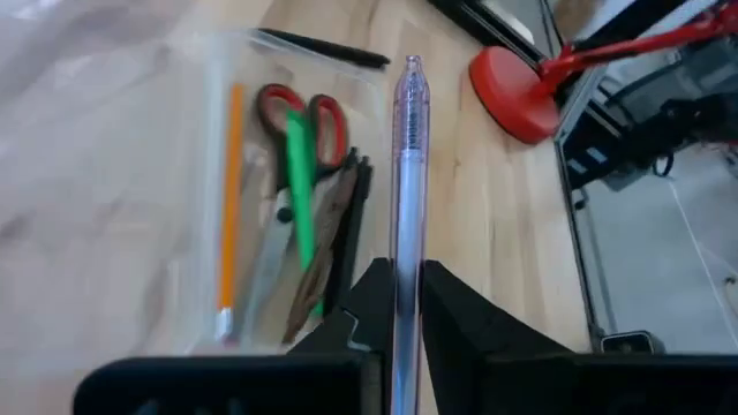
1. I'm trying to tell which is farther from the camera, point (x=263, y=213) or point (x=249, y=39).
point (x=249, y=39)
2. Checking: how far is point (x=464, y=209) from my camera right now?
roughly 368 mm
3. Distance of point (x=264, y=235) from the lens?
roughly 242 mm
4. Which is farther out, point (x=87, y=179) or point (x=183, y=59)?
point (x=183, y=59)
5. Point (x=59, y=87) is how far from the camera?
roughly 213 mm
